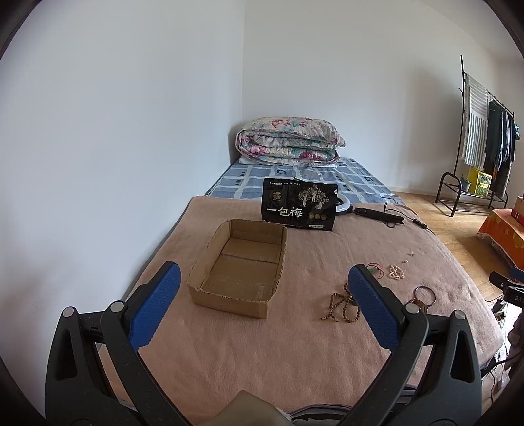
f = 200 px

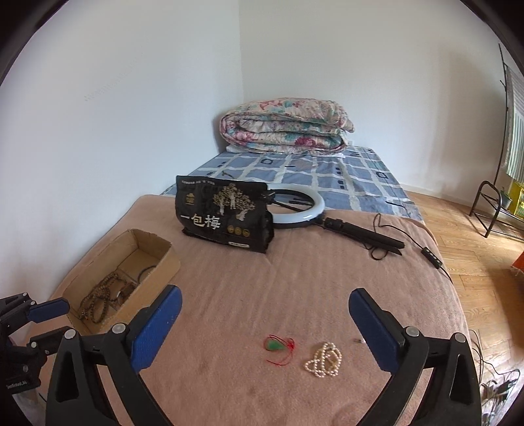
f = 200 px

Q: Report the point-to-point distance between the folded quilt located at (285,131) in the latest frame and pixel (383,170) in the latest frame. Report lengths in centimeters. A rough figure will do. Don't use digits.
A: Fifty-seven centimetres
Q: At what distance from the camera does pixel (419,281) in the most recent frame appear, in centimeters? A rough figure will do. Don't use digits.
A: Thirty-two centimetres
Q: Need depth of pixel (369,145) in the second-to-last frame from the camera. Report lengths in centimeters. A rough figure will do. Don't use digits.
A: One hundred sixty-seven centimetres
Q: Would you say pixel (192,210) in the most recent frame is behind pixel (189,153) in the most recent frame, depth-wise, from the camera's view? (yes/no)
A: No
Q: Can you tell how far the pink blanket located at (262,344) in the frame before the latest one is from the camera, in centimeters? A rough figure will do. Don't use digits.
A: Twenty-nine centimetres
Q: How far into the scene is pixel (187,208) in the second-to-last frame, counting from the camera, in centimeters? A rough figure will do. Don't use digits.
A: Seventy-one centimetres
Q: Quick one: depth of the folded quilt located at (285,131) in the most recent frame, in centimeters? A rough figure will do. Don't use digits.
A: One hundred centimetres
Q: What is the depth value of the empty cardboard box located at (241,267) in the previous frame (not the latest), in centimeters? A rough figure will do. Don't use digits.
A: Forty-six centimetres
